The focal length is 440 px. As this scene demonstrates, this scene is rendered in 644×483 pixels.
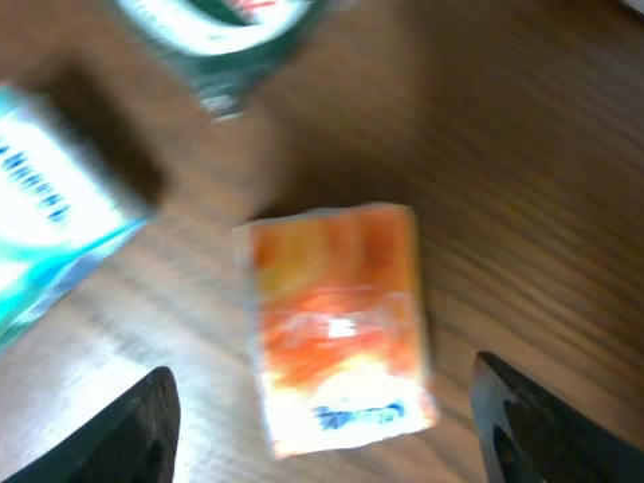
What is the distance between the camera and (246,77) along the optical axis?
0.129m

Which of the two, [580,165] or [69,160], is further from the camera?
[580,165]

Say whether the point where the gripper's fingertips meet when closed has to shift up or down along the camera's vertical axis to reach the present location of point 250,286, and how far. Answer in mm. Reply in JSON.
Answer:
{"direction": "up", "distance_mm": 21}

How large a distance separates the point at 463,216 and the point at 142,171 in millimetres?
116

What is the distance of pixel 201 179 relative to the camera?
15.1cm

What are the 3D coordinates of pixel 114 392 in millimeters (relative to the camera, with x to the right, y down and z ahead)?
(-73, 53, 152)

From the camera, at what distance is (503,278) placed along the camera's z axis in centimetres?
16.7

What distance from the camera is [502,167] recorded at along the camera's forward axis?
0.164 meters

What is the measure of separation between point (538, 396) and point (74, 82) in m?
0.160

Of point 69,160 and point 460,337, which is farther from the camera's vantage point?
point 460,337

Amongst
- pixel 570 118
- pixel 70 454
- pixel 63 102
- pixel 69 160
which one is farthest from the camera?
pixel 570 118

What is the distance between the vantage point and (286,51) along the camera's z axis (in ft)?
0.450

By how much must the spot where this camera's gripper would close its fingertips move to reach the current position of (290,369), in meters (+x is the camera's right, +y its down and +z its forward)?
(-0.007, 0.003, 0.033)

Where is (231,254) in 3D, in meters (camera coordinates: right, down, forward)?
(-0.032, 0.004, 0.154)

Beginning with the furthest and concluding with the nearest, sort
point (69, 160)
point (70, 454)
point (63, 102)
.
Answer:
point (63, 102) → point (69, 160) → point (70, 454)

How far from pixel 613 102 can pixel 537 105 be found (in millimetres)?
31

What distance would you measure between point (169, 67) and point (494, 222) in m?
0.129

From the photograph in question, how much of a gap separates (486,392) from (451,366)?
82 mm

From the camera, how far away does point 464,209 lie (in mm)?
163

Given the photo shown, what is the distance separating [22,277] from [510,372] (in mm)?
125

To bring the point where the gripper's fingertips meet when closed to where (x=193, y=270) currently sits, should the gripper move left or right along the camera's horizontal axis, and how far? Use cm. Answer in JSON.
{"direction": "left", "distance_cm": 4.3}

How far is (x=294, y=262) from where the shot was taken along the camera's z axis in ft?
0.419

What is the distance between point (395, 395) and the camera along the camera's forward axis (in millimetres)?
134

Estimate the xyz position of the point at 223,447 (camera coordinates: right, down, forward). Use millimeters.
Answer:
(-36, 75, 158)

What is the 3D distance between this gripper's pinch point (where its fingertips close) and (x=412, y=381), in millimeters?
50

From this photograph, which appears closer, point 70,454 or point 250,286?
point 70,454

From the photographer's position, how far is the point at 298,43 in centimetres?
14.6
